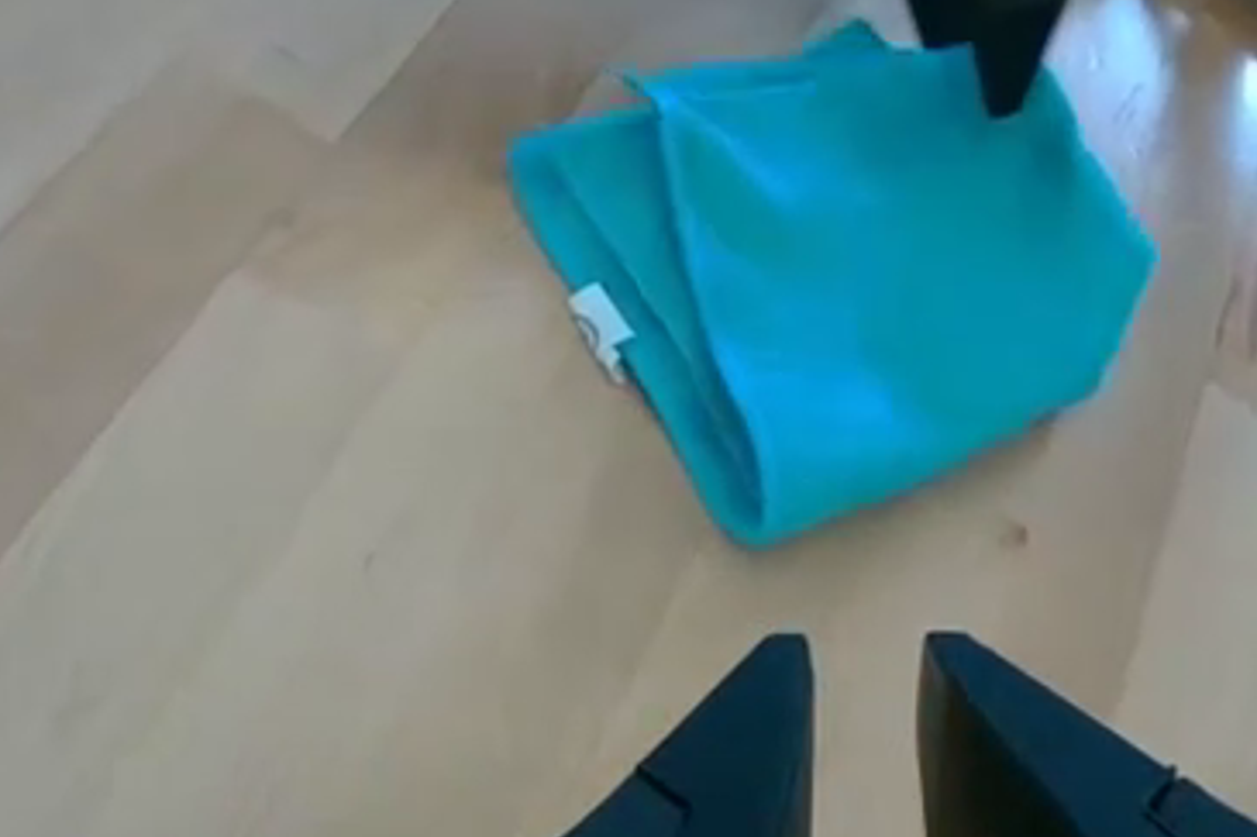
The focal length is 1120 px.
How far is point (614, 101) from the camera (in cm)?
35.3
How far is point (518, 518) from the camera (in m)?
0.298
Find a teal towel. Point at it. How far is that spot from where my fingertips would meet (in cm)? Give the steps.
Where the fingertips would meet: at (861, 702), depth ≈ 11.0 cm
Teal towel: at (866, 253), depth ≈ 34.8 cm
Ahead = object depth - fingertip depth = 34.8 - 11.0 = 23.8 cm
Right of the fingertips ≈ 2.4 cm
Down from the fingertips ≈ -9.8 cm
Distance = √(ahead² + right² + down²) = √(23.8² + 2.4² + (-9.8)²) = 25.9 cm
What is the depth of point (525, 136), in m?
0.332
